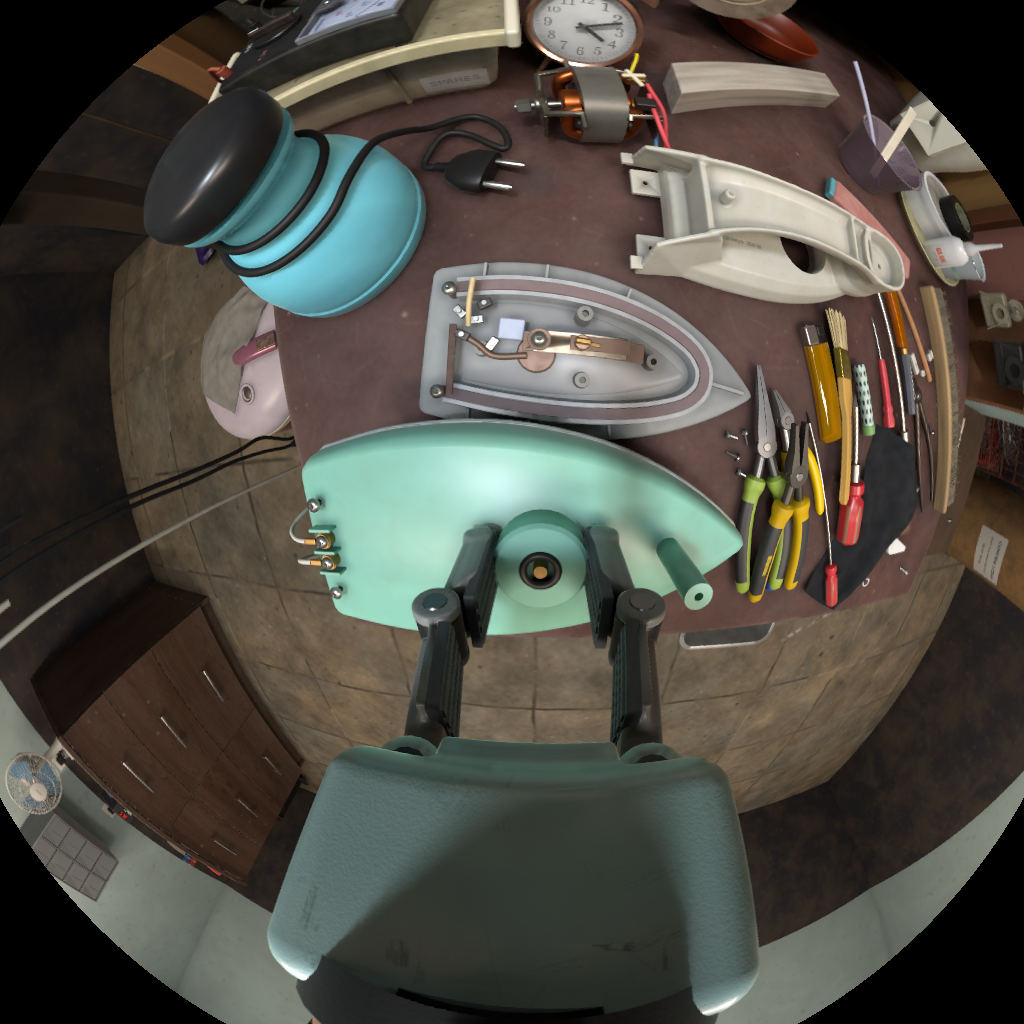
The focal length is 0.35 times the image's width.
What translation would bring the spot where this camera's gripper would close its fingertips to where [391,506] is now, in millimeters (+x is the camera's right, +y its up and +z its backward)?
(-64, 26, -16)

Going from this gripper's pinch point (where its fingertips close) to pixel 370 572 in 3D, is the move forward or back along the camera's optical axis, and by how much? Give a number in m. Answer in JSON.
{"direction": "forward", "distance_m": 0.030}

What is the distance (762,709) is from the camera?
37.07 inches

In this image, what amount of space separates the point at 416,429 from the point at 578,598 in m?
0.10

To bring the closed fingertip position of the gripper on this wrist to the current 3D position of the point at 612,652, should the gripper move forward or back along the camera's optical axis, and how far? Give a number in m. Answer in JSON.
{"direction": "back", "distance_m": 0.031}

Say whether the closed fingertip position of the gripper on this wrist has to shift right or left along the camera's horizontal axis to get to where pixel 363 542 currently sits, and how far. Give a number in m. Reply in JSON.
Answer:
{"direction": "left", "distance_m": 0.082}

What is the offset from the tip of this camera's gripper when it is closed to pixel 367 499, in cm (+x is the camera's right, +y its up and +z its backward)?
(-7.6, 2.9, -1.6)

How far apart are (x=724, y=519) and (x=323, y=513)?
190 mm

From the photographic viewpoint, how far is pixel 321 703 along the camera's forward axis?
3.672 ft

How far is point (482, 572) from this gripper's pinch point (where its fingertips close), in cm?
2.7

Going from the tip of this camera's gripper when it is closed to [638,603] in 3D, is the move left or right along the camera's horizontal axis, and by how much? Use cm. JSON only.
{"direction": "right", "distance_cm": 2.5}

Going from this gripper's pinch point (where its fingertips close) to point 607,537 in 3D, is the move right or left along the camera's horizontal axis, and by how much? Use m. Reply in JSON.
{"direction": "right", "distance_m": 0.025}

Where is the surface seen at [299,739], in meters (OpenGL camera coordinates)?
(-1.069, -1.144, -1.293)

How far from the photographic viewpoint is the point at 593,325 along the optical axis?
0.580 ft

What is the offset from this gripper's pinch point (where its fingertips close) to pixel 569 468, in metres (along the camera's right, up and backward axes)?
(0.012, 0.040, -0.003)

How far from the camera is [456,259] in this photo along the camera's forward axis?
173mm

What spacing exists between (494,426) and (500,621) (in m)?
0.09

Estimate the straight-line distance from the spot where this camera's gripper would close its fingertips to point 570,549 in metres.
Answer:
0.01

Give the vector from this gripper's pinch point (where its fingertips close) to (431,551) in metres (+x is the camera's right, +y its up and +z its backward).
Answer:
(-0.047, 0.005, -0.022)

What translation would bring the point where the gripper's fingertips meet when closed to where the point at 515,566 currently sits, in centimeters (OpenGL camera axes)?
(-1.0, 0.2, -0.1)
